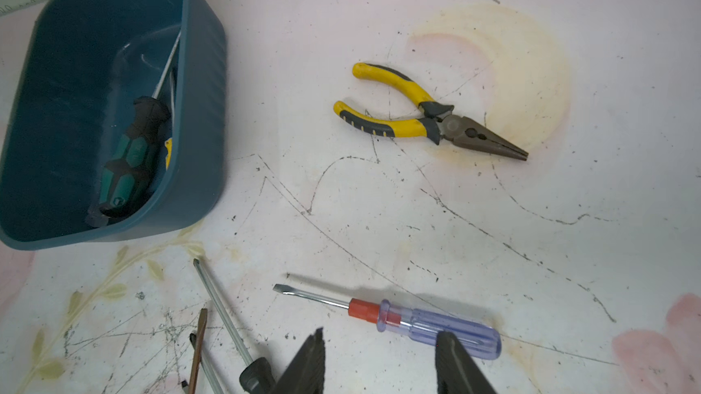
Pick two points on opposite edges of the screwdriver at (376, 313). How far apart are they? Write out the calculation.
Physical size ≈ 16.4 cm
Edges: (274, 286), (501, 346)
Size in the image = √((501 − 274)² + (346 − 286)²) = 235 px
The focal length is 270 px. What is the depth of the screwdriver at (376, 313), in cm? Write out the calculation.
Depth = focal length × physical size / size in the image = 270 × 16.4 / 235 = 18.8 cm
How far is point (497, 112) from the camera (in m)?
0.229
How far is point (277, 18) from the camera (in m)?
0.297
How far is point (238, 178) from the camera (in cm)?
25.7
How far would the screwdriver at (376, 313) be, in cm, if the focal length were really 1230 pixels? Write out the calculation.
Depth = focal length × physical size / size in the image = 1230 × 16.4 / 235 = 85.8 cm
